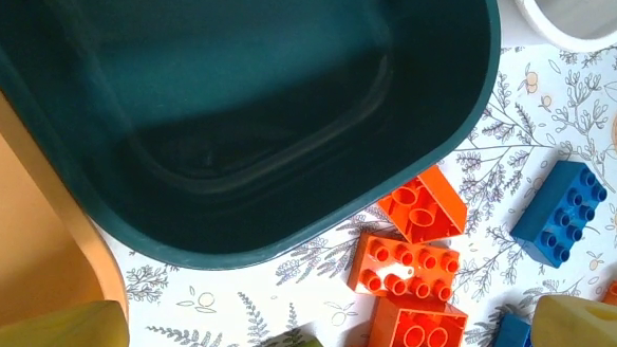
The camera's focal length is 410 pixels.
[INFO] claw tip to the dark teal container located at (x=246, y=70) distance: 0.129 metres
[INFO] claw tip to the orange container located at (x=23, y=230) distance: 0.139 metres
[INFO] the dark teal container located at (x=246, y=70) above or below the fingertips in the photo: above
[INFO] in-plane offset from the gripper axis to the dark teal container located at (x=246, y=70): left by 0.037 metres, up by 0.028 metres
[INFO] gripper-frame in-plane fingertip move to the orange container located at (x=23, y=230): left by 0.121 metres, down by 0.022 metres
